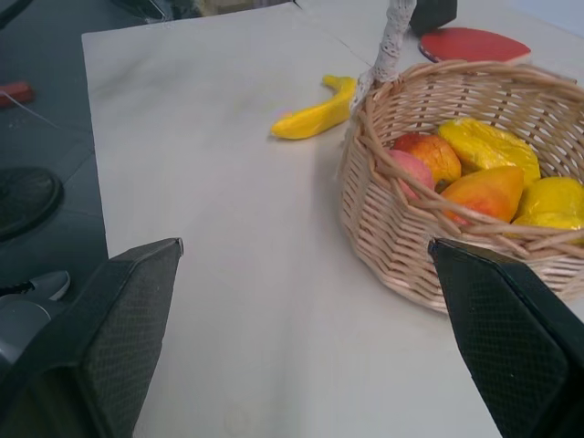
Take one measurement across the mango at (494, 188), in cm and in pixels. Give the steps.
Real size ≈ 4.4 cm
Edges: (463, 177), (519, 197)
Apparent size = √((519 - 463)² + (197 - 177)²) = 59 px
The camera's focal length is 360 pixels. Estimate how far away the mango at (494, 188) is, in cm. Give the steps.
Distance from the camera = focal length × real size / apparent size = 360 × 4.4 / 59 = 26.8 cm
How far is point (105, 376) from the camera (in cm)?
5.9
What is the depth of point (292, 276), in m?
0.289
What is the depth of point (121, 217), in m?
0.338
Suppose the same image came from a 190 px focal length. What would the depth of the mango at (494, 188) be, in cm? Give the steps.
Distance from the camera = focal length × real size / apparent size = 190 × 4.4 / 59 = 14.2 cm
